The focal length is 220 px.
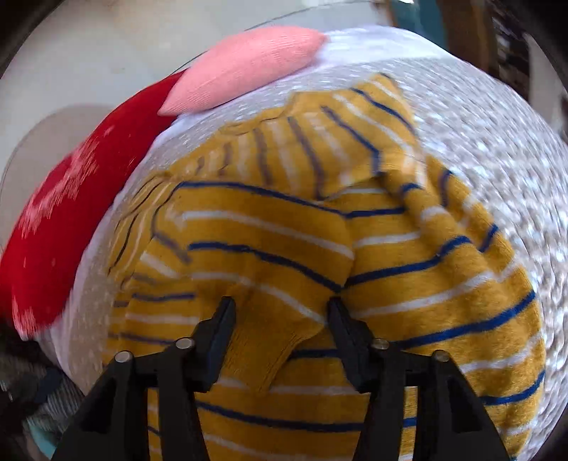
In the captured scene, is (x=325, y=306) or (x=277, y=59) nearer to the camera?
(x=325, y=306)

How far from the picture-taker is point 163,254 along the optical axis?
18.3 cm

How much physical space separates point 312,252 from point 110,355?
9.60 inches

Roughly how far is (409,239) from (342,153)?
0.09m

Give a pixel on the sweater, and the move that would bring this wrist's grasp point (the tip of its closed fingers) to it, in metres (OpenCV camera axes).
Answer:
(408, 255), offset (0.072, -0.031, -0.019)

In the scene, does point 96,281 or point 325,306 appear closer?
point 325,306

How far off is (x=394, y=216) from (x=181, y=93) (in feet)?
1.68

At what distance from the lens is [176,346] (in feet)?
0.24

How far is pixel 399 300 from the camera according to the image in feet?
0.33

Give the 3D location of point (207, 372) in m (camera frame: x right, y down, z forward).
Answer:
(-0.026, 0.045, 0.067)

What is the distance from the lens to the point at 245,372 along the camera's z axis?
0.364 ft

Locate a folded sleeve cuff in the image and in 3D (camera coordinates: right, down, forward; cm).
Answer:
(273, 348), at (-0.4, 5.6, 11.2)

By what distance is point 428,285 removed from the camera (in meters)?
0.10

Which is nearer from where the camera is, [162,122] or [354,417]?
[354,417]

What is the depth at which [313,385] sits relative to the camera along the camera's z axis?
98 mm

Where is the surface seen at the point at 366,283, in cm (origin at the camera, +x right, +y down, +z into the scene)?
(4.7, 2.0, 11.4)

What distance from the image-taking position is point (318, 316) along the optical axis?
113 millimetres

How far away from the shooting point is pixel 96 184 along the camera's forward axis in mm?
394

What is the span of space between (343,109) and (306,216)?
0.13 m
